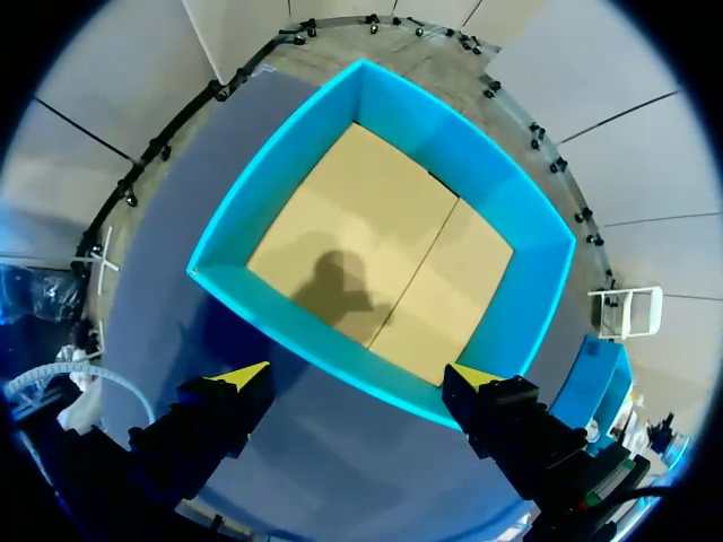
1. Please report the distance between the lens and the spot at (522, 185).
about 0.232 m
2. From where this photo was taken, how far away is the spot at (364, 374)?
about 0.223 m
3. Range to the spot at (524, 400)?
about 0.060 m
4. So how far away from us is the spot at (341, 313) in this picture?
about 0.332 m
